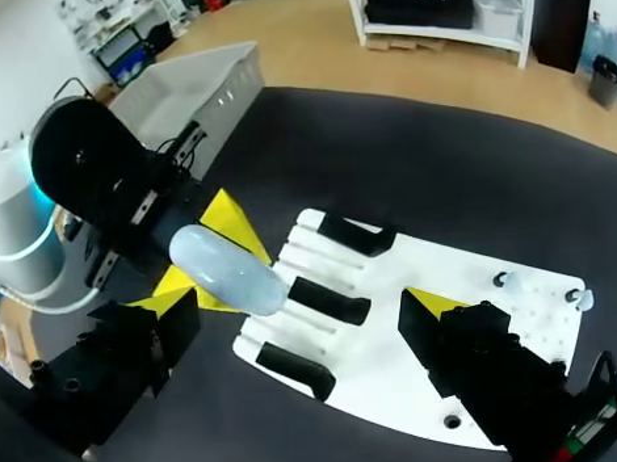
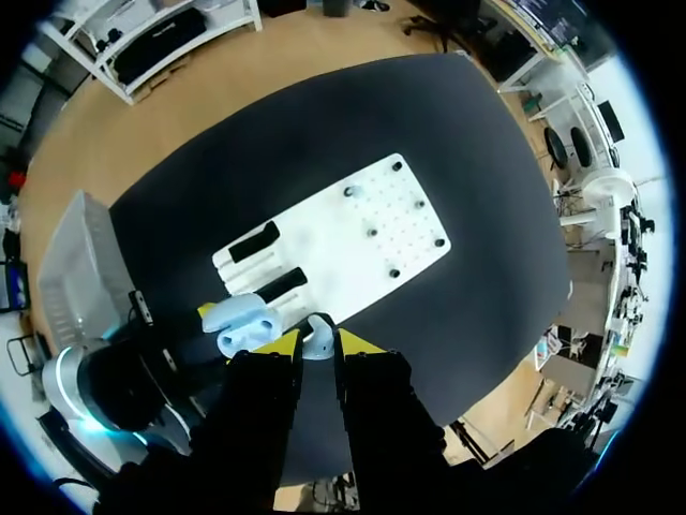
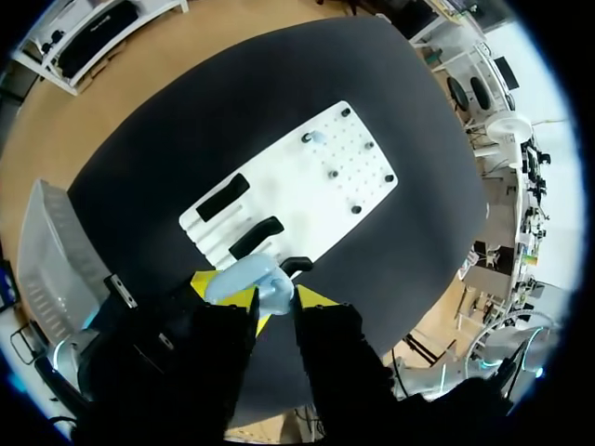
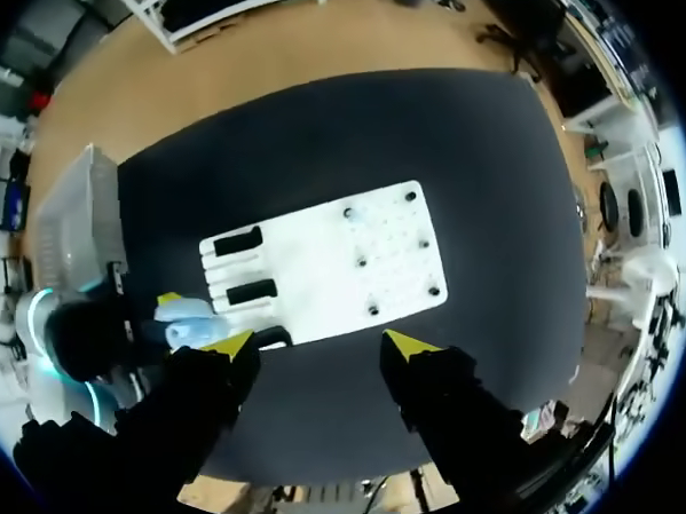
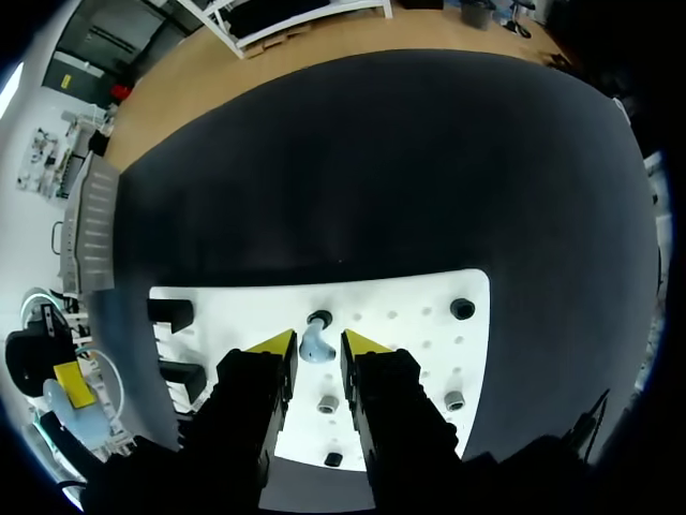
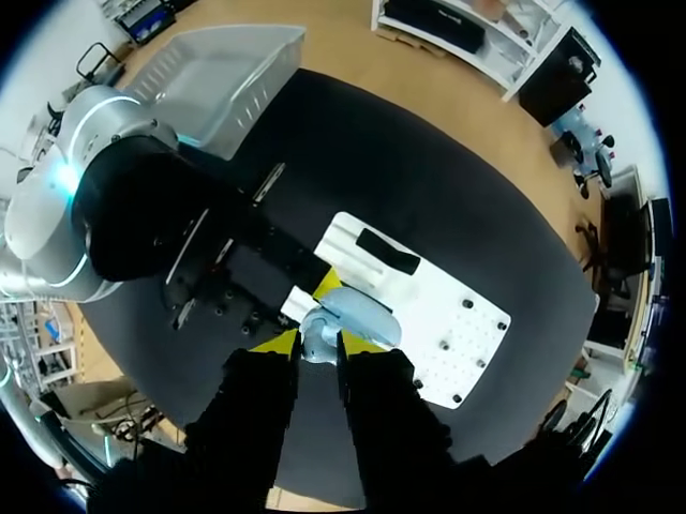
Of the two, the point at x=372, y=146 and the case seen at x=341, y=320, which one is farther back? point at x=372, y=146
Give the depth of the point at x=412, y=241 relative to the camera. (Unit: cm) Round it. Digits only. 26
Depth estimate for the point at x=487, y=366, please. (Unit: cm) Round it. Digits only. 24
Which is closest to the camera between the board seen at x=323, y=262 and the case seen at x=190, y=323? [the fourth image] case
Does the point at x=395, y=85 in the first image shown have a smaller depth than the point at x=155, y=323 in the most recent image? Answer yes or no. No
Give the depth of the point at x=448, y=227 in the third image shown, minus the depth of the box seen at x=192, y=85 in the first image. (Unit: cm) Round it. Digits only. -15
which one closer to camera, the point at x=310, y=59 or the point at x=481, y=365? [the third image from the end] point at x=481, y=365
